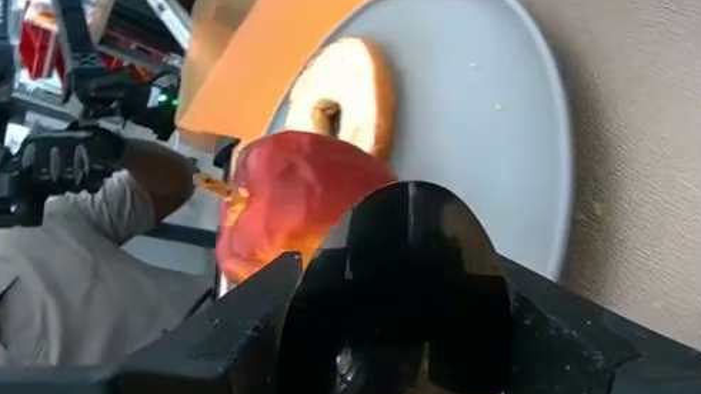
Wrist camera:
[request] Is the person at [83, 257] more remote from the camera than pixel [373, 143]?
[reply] yes
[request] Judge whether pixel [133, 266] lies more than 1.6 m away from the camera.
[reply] no
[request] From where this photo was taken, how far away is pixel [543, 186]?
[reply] about 15.6 cm
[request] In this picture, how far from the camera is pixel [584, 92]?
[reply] about 16.8 cm
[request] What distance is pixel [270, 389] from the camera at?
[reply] about 7.8 cm
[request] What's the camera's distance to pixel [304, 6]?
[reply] about 30.9 cm
